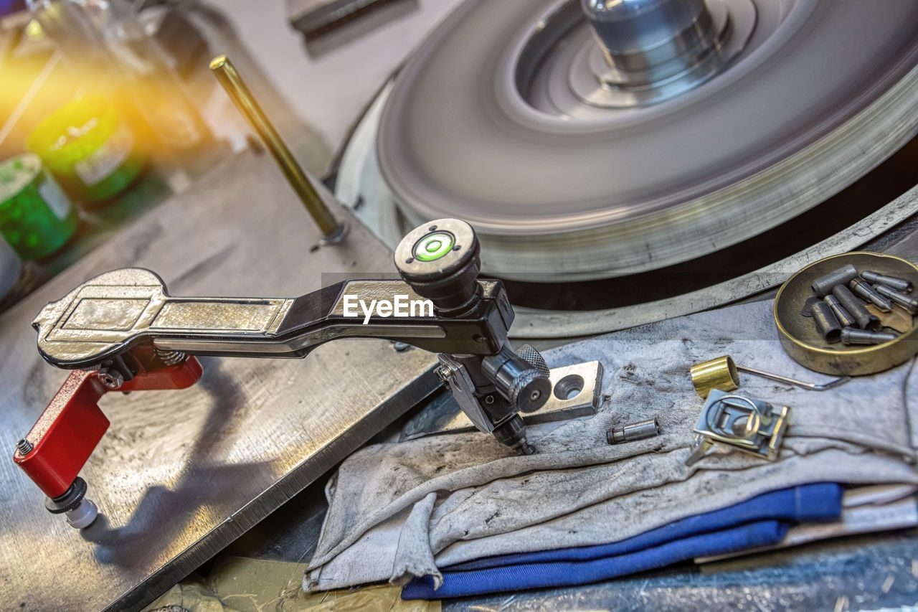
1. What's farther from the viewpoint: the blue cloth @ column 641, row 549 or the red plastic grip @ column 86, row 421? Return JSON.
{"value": "red plastic grip"}
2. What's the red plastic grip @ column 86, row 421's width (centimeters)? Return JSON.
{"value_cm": 2.9}
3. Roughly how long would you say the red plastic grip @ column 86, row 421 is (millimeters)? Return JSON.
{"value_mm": 92}
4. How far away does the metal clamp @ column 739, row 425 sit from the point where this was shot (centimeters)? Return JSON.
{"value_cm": 48.8}
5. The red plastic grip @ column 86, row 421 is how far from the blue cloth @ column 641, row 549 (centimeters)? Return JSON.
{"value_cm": 26.0}
